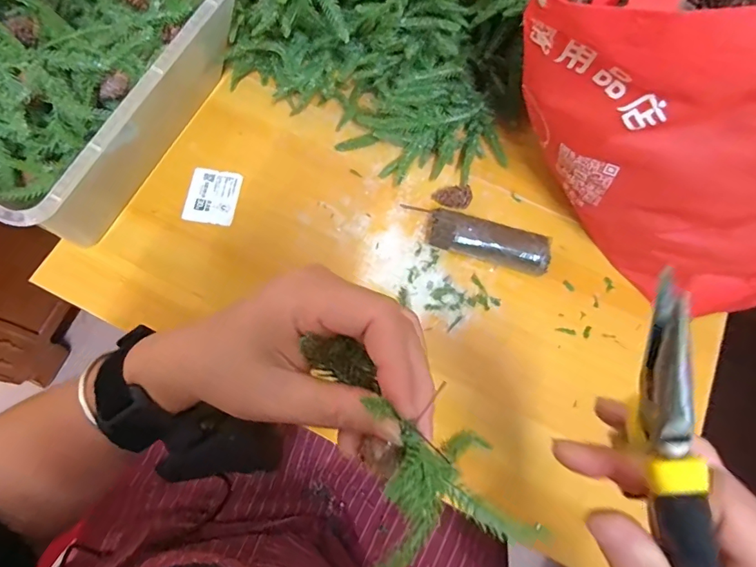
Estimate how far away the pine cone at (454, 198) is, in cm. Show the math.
Edges: (431, 198), (472, 195)
Actual span ≈ 4.1 cm
Span in the image = √((472 - 431)² + (198 - 195)²) = 41 px
Focal length ≈ 450 px
Depth = focal length · actual span / span in the image = 450 · 4.1 / 41 = 45.0 cm
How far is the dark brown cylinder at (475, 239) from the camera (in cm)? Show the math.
Edges: (401, 206), (551, 248)
Actual span ≈ 14.7 cm
Span in the image = √((551 - 401)² + (248 - 206)²) = 156 px
Depth = focal length · actual span / span in the image = 450 · 14.7 / 156 = 42.4 cm
